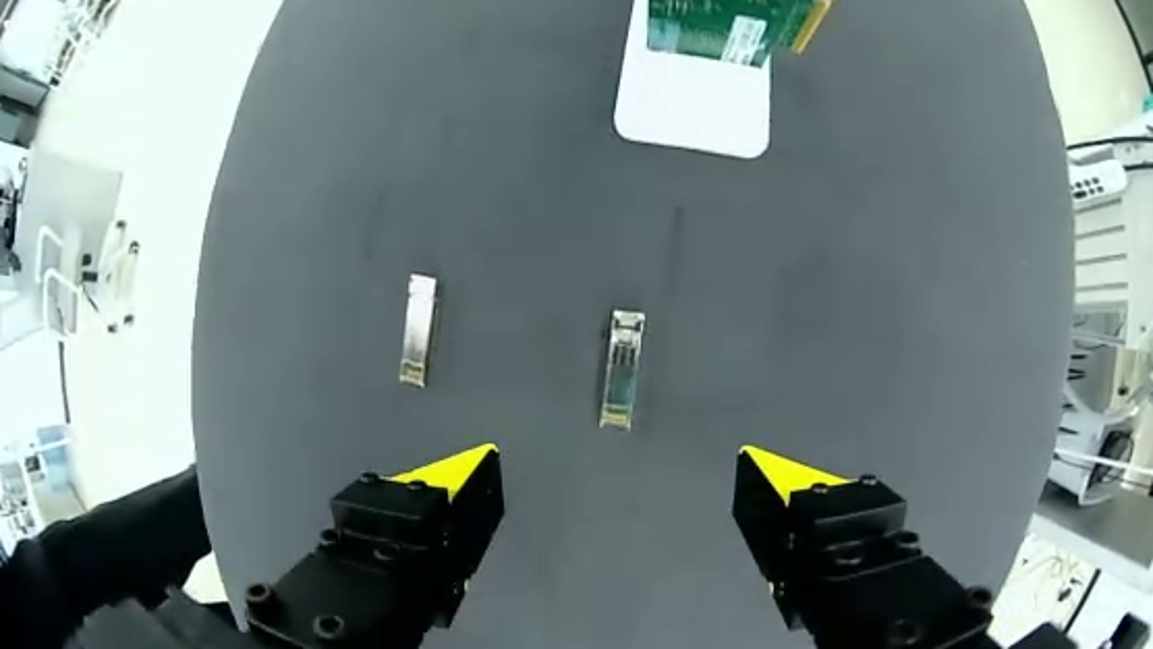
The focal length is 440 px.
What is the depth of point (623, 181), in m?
0.216
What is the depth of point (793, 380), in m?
0.210
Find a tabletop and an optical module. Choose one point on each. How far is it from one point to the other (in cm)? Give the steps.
Tabletop: at (484, 98), depth: about 21.9 cm
Optical module: at (621, 370), depth: about 20.8 cm
Difference across the image: about 16.6 cm
Depth difference = 21.9 - 20.8 = 1.1 cm
Total distance = sqrt(difference across the image^2 + depth difference^2) = sqrt(16.6^2 + 1.1^2) = 16.6 cm
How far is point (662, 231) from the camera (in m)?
0.214
